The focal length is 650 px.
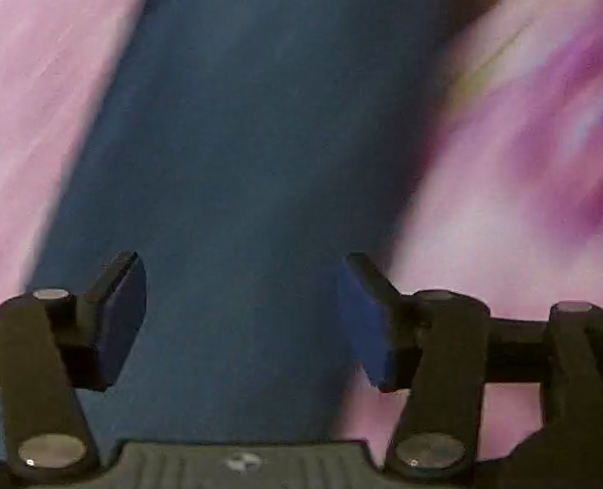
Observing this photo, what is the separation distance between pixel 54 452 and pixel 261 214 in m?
0.20

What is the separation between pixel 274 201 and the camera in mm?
263

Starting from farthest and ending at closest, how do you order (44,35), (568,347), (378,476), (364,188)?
1. (44,35)
2. (364,188)
3. (568,347)
4. (378,476)

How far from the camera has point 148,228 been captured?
299 millimetres

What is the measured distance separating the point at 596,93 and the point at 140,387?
211 millimetres

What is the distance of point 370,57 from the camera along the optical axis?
265mm

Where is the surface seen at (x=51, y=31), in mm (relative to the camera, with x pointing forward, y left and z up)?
(567, 242, 201)

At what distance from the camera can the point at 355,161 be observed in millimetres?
249

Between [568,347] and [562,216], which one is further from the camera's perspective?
[562,216]

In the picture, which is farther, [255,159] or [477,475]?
[255,159]

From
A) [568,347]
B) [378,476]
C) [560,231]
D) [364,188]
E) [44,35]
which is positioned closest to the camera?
[378,476]

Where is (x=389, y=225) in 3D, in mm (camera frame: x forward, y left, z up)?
(237, -32, 7)

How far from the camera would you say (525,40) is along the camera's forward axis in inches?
9.48

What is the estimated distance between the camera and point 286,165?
0.876ft

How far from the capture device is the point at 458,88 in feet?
0.82

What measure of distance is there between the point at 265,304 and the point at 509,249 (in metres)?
0.09

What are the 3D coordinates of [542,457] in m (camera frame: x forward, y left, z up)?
(0.064, -0.026, -0.024)

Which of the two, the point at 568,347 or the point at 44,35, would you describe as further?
the point at 44,35

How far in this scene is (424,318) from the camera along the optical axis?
104 millimetres

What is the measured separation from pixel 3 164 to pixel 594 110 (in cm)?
44.2

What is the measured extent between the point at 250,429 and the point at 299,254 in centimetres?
6.8

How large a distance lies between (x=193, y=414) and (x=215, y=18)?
21.6cm

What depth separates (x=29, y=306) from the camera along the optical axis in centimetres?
9.9
